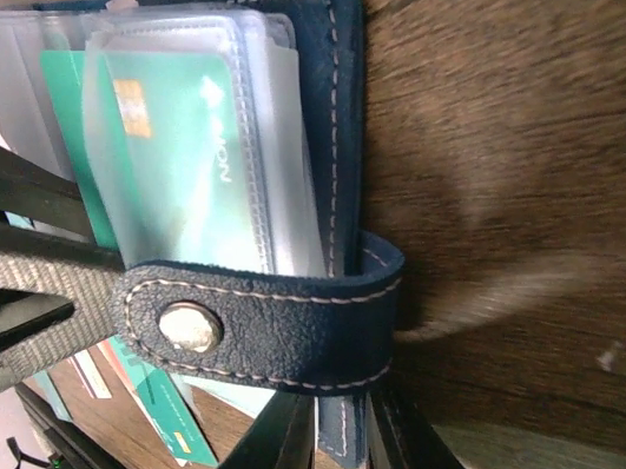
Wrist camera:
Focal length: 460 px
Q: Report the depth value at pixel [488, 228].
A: 65 mm
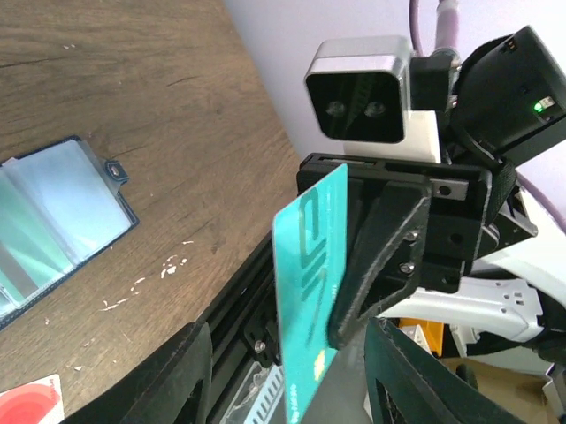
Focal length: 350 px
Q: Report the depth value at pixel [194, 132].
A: 463 mm
